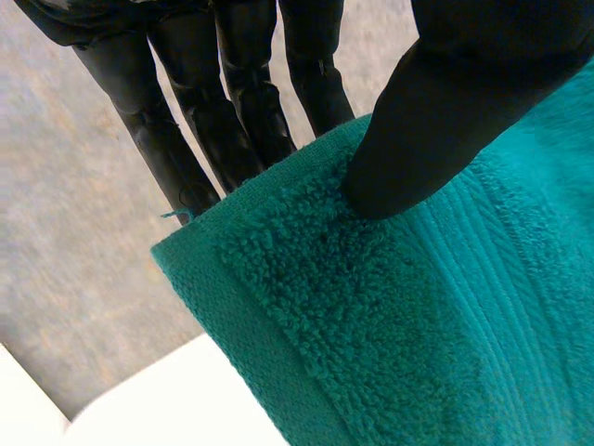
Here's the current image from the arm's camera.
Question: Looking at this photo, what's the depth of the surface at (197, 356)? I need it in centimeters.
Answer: 62.0 centimeters

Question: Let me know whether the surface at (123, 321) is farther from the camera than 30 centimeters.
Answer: yes

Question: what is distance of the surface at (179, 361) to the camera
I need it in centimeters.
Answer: 62.9 centimeters

